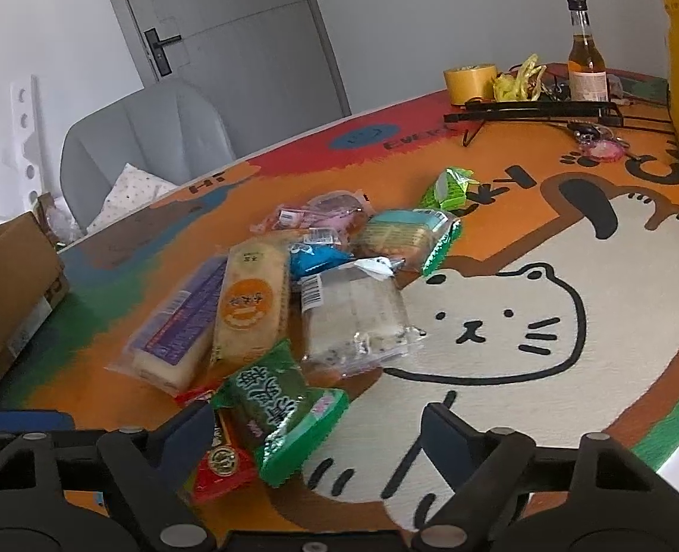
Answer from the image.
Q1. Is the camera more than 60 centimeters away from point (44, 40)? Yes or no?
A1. Yes.

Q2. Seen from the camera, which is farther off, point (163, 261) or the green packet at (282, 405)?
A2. point (163, 261)

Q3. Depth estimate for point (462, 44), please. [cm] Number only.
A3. 110.7

